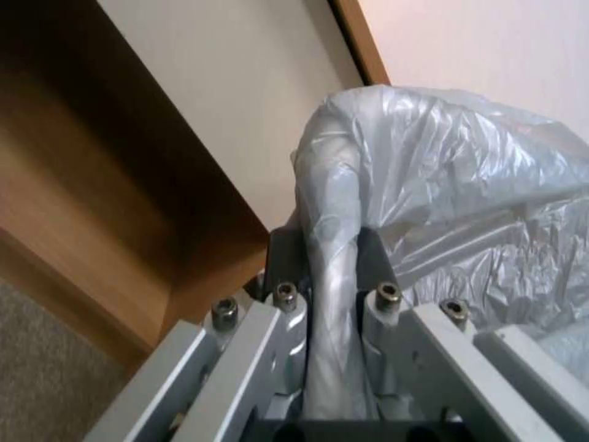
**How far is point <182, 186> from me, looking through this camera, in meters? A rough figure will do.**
0.64

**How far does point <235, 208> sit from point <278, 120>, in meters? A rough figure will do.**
0.24

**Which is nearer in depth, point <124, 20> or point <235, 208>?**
point <124, 20>

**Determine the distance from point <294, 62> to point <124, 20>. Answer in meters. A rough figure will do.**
0.13

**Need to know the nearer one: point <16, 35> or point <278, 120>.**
point <278, 120>

